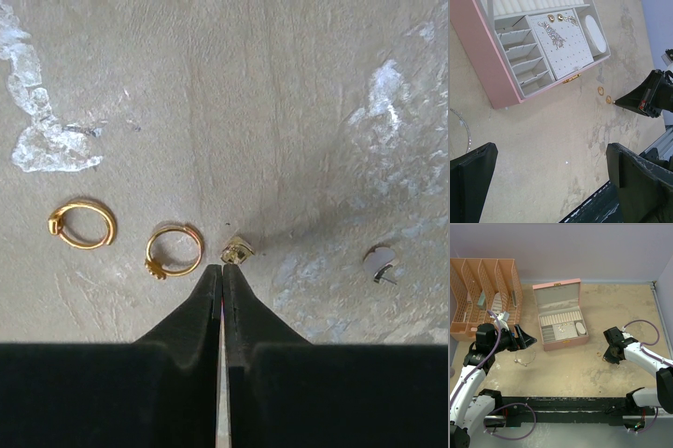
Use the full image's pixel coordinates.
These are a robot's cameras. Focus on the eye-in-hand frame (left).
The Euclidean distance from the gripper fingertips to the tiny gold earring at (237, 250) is 0.011 m.
